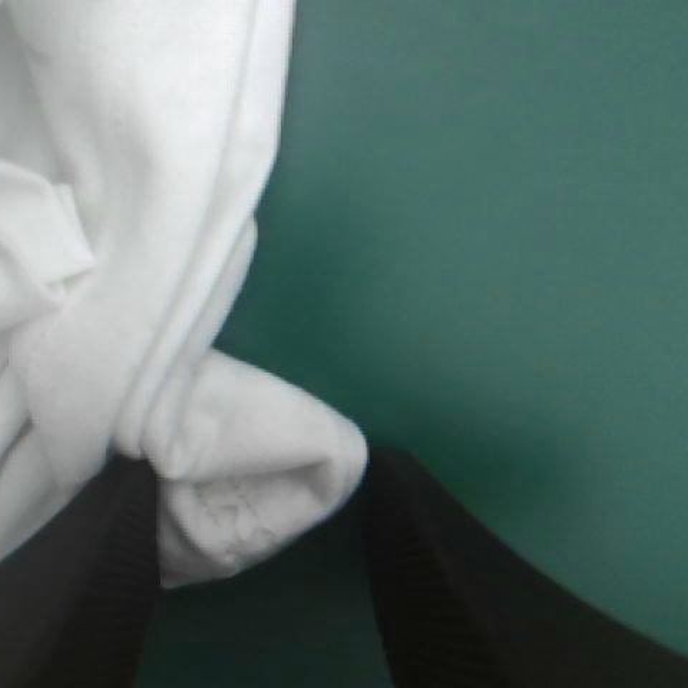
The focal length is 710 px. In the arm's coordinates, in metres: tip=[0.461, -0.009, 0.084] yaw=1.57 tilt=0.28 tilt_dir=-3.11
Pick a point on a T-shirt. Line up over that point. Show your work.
T-shirt: pixel (258, 475)
Spot straight below the gripper: (264, 497)
Offset right in the image ≈ -0.001 m
Offset up in the image ≈ 0.005 m
Image right, in the arm's axes = (cos(yaw), sin(yaw)) = (cos(1.57), sin(1.57)) = (0.001, 1.000)
Image up, in the arm's axes = (-sin(yaw), cos(yaw)) = (-1.000, 0.001)
Move = offset right × image right + offset up × image up = -0.001 × (0.001, 1.000) + 0.005 × (-1.000, 0.001) = (-0.005, -0.001) m
Target = tip + move = (0.461, -0.009) + (-0.005, -0.001) = (0.456, -0.010) m
Distance to move = √((-0.005)² + (-0.001)²) = 0.005 m
Lined up before the move (within 0.02 m)? 0.005 < 0.02, so yes
